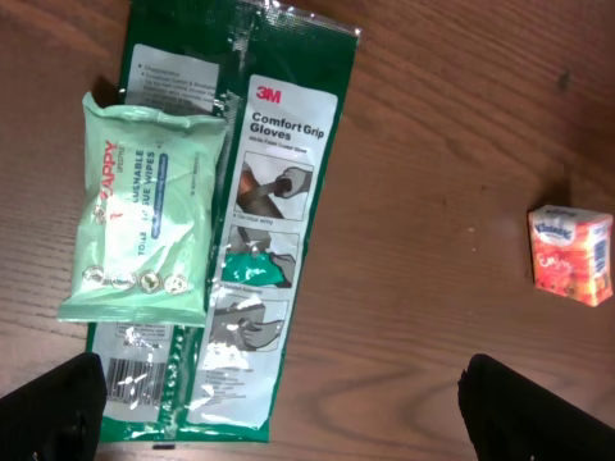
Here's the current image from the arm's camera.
Pick the one closer to the gripper's fingertips: the light green wipes pack at column 153, row 149 or the red packet at column 572, row 231?
The light green wipes pack
Horizontally, relative to the long dark green glove pack at column 244, row 62, is the red packet at column 572, row 231 left or right in the picture?
Right
The red packet at column 572, row 231 is the goal: which vertical direction on screen gets the long dark green glove pack at column 244, row 62 there?
Down
Moving the gripper 100 mm ahead, are its fingertips carried past the long dark green glove pack at column 244, row 62? Reply YES or NO.
NO
